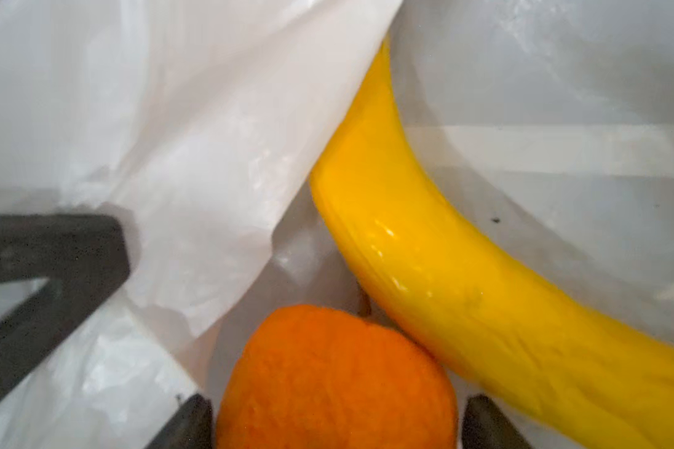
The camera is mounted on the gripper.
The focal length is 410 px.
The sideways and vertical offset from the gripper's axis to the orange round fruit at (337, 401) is 0.0 inches right and 0.6 inches up.
